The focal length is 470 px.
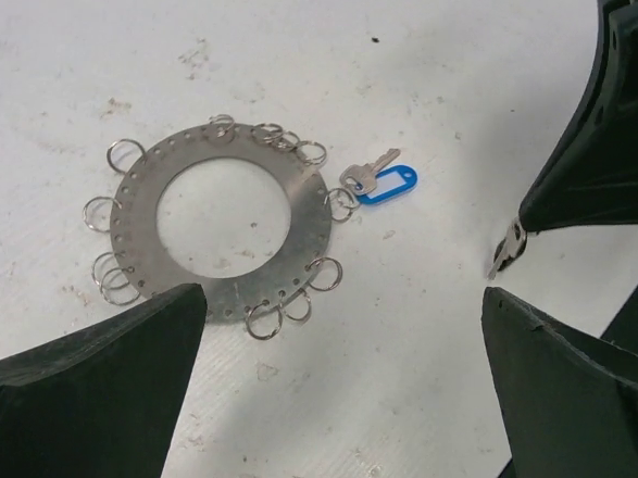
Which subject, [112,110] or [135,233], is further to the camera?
[112,110]

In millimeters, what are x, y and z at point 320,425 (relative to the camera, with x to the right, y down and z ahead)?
(1, 111, 280)

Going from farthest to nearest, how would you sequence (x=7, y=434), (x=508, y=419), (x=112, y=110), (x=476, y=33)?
1. (x=476, y=33)
2. (x=112, y=110)
3. (x=508, y=419)
4. (x=7, y=434)

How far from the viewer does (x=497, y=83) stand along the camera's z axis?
0.380m

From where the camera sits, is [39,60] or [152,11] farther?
[152,11]

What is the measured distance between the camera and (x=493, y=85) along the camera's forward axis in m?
0.379

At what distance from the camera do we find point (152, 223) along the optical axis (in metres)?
0.308

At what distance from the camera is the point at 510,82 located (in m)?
0.383

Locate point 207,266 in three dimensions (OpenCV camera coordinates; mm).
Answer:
(-70, 18, 305)

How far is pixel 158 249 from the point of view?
0.996 feet

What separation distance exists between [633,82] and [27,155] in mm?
344

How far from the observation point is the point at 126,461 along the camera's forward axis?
10.4 cm

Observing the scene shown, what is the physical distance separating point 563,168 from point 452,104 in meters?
0.162

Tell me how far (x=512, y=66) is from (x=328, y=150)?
0.604 ft

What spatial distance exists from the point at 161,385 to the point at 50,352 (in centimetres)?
3.3

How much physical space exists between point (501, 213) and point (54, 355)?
313 mm

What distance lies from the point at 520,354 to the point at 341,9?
0.355m

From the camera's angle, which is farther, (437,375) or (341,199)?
(341,199)

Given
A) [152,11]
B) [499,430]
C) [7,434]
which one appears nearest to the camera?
[7,434]

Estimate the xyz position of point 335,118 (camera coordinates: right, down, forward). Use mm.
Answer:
(13, -89, 351)

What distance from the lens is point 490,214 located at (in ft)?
1.112

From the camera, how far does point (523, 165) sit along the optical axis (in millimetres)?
356

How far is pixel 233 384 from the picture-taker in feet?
0.930
